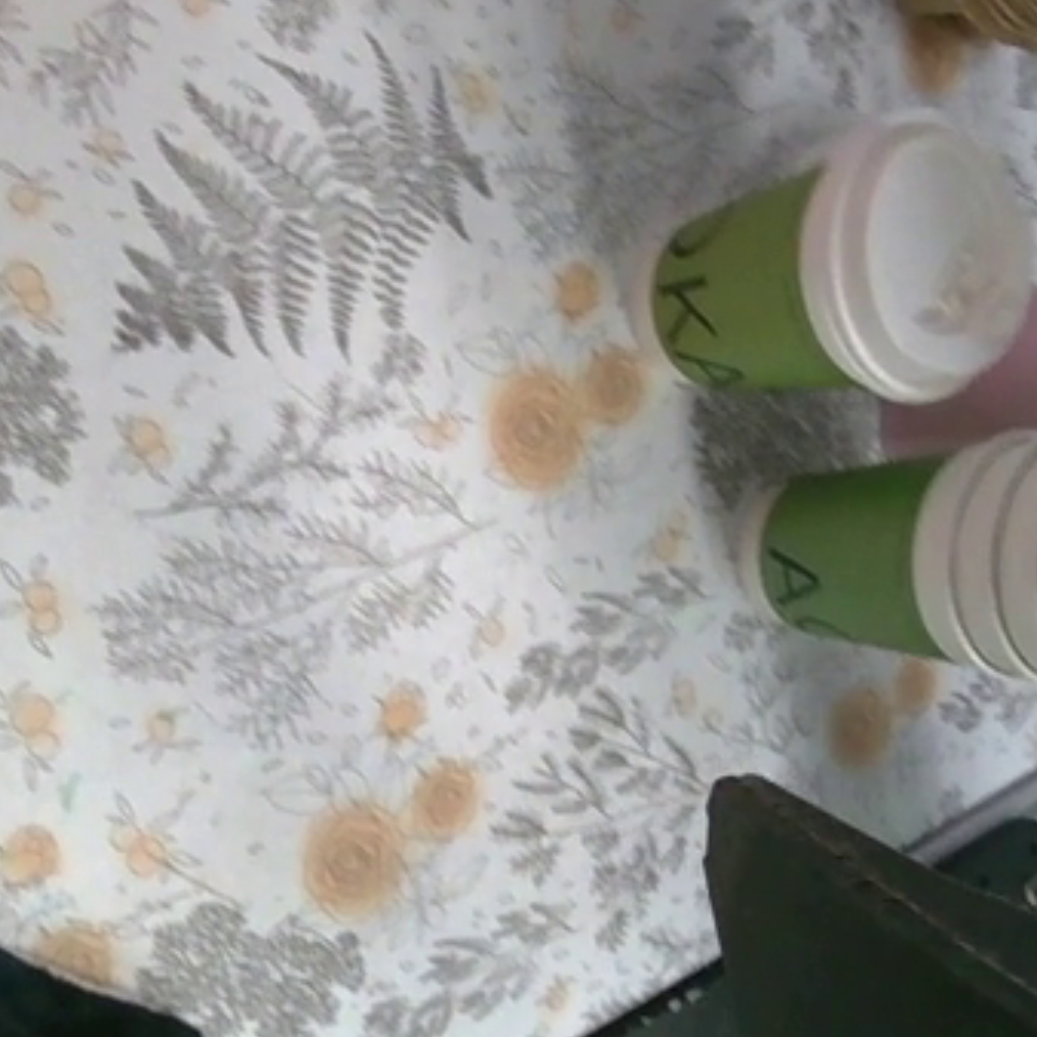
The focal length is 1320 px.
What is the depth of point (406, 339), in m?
0.464
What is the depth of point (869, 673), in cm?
59.1
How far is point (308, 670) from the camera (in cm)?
45.3
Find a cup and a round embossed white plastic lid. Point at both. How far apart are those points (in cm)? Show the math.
Cup: pixel (842, 283), depth: about 41.1 cm
Round embossed white plastic lid: pixel (912, 237), depth: about 41.7 cm
Offset in the image plane: about 2.9 cm
Depth offset = 41.7 - 41.1 = 0.6 cm
Straight-line distance = sqrt(offset in the image plane^2 + depth offset^2) = sqrt(2.9^2 + 0.6^2) = 3.0 cm
